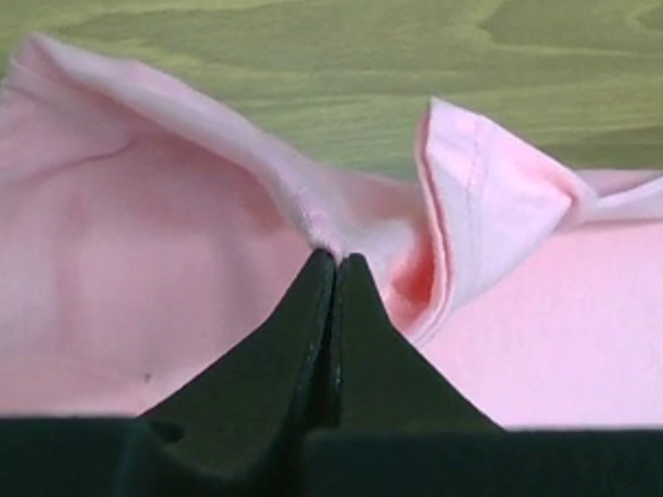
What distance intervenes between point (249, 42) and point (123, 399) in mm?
144

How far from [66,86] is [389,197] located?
13.5 cm

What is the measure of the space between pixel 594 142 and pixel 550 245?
69 mm

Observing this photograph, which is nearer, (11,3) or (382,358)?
(382,358)

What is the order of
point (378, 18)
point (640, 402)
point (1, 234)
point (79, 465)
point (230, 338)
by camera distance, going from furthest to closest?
1. point (640, 402)
2. point (378, 18)
3. point (230, 338)
4. point (1, 234)
5. point (79, 465)

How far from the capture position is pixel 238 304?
0.304m

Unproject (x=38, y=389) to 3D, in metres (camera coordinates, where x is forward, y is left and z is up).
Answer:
(0.274, 0.091, -0.043)

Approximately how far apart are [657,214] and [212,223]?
23.1 cm

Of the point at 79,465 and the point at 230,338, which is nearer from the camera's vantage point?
the point at 79,465

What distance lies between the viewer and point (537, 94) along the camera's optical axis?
1.321 ft

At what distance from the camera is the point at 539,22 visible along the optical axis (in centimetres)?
41.0

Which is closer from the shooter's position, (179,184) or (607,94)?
(179,184)

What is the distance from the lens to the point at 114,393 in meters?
0.284

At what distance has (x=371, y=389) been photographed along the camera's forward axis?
0.088 meters

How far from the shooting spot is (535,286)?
0.377m

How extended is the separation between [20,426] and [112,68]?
25.7cm

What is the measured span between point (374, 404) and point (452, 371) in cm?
27.5

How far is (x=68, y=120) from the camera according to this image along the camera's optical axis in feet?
0.953

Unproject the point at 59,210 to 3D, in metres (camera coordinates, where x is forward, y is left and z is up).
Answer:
(0.289, 0.090, 0.013)

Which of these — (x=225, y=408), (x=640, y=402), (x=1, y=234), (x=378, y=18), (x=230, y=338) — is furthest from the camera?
(x=640, y=402)

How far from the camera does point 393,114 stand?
1.190ft

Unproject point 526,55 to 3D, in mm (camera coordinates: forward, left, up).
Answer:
(403, -95, 93)

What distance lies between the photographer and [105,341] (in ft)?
0.949
